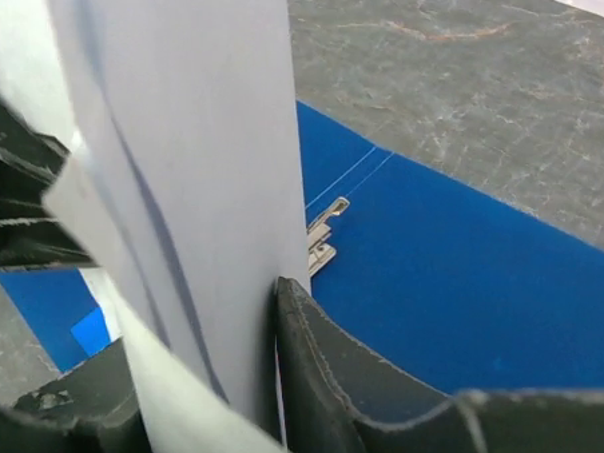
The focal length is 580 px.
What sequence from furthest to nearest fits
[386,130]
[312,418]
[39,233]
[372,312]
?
[386,130], [372,312], [39,233], [312,418]

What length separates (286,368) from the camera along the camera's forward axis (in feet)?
0.38

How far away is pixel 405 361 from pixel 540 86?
28.6cm

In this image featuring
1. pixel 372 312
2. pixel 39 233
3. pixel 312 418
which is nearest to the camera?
pixel 312 418

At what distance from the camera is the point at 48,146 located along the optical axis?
18.9 cm

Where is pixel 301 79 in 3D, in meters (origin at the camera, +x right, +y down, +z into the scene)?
(-0.002, -0.152, 0.601)

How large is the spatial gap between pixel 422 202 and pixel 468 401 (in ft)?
1.41

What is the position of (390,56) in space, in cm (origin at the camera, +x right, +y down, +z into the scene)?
(8.8, -17.2, 59.4)

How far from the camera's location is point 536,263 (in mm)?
403

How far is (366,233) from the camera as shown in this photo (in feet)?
1.47

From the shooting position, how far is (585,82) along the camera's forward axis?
19.98 inches

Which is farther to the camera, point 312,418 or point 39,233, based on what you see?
point 39,233

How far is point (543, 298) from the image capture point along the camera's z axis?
38.5 cm

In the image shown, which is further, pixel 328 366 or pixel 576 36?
pixel 576 36

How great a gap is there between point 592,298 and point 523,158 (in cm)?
13.2

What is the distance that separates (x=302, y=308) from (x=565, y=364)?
29.0 centimetres

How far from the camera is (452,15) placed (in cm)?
61.6

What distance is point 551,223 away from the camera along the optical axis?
1.385 feet

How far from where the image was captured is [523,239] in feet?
1.37

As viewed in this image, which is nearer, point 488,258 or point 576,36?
point 488,258

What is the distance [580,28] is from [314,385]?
1.891ft

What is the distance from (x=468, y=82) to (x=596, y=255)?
21.1cm

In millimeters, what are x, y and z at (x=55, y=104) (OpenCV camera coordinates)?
(-86, -42, 192)
